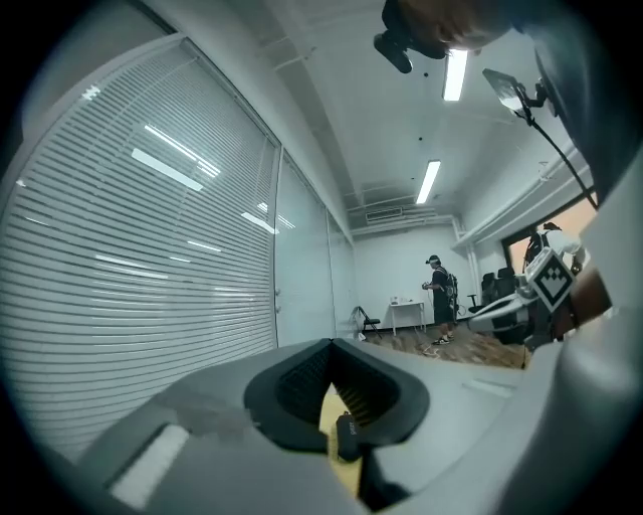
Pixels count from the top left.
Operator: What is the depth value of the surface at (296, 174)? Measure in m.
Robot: 1.39 metres, roughly.
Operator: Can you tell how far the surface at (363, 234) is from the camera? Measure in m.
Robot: I'd estimate 4.16 metres.
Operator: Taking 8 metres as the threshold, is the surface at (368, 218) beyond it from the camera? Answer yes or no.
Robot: no
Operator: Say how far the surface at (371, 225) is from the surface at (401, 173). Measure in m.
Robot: The distance is about 1.43 metres.
